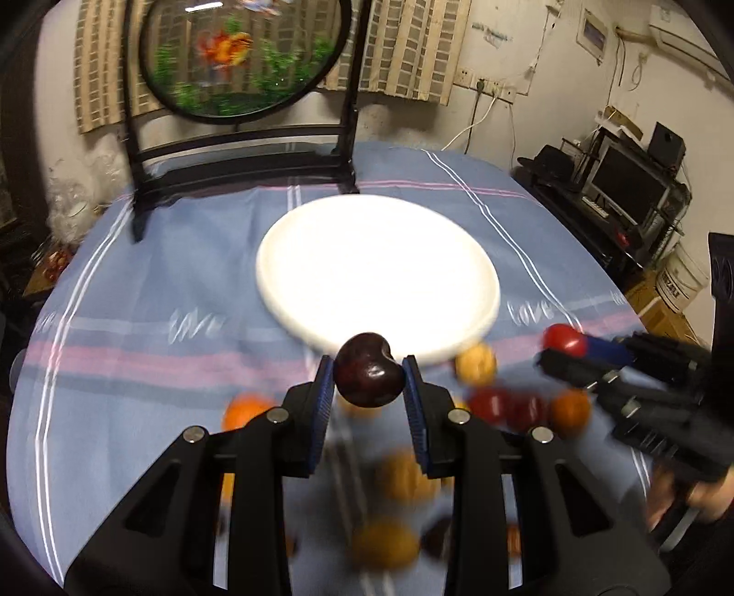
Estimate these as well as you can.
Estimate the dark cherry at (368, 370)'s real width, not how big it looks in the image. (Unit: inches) About 1.0 in.
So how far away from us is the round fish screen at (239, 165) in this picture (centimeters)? About 37.1 cm.
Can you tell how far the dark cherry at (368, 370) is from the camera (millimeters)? About 107 mm.
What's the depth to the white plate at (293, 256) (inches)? About 11.9 in.
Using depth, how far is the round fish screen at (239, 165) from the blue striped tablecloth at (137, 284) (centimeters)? About 23.3 cm.
